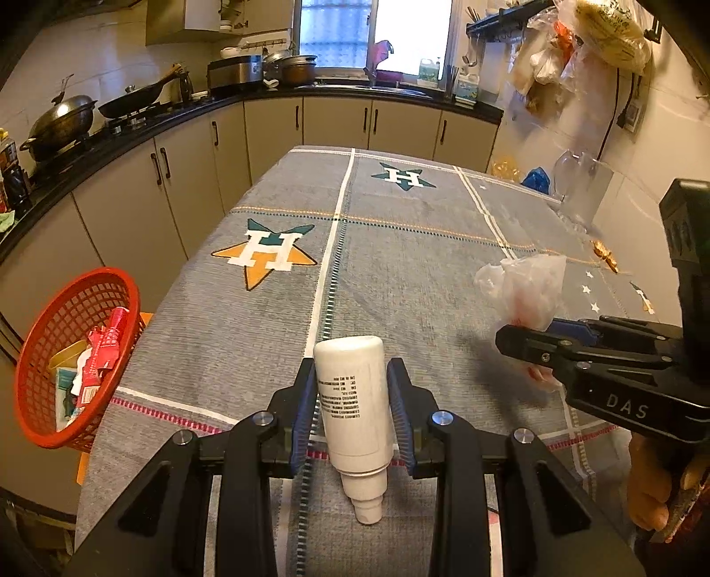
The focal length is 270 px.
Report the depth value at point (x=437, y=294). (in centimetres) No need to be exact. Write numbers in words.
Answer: Twenty-three centimetres
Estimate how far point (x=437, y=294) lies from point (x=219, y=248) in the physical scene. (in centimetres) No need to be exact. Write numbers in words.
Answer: Twenty-one centimetres
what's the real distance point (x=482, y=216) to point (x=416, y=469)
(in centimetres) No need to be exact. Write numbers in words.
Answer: Thirty-seven centimetres
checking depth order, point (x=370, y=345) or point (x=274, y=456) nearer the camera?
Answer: Point (x=274, y=456)
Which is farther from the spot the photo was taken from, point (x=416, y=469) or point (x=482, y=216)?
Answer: Point (x=482, y=216)
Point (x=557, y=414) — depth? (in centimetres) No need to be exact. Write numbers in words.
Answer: Fifteen centimetres
